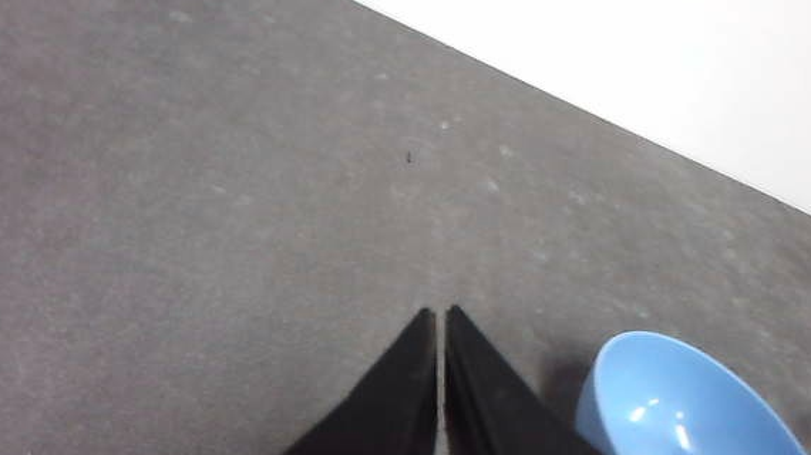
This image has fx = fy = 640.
in the cam frame, jaws up or down toward the blue bowl at <695, 425>
=> In the camera picture, the vertical way to aim at the blue bowl at <695, 425> is down.
how far forward must the claw go to be level with the blue bowl at <695, 425>
Roughly is fine.
=> The approach depth from the fingertips to the blue bowl at <695, 425> is about 19 centimeters.
State the lateral offset of the blue bowl at <695, 425> with respect to the gripper tips. Roughly is fine.
=> The horizontal offset in the image from the tool tip to the blue bowl at <695, 425> is 14 centimeters to the right.
